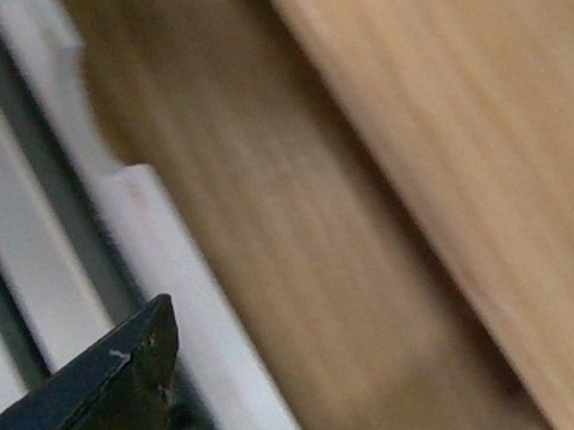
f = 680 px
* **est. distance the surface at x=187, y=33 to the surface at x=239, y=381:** 0.172 m
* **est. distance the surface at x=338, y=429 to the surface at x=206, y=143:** 0.123 m
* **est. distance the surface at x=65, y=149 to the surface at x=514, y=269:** 0.144 m
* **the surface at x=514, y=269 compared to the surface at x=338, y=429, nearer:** The surface at x=514, y=269
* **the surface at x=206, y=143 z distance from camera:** 0.284 m
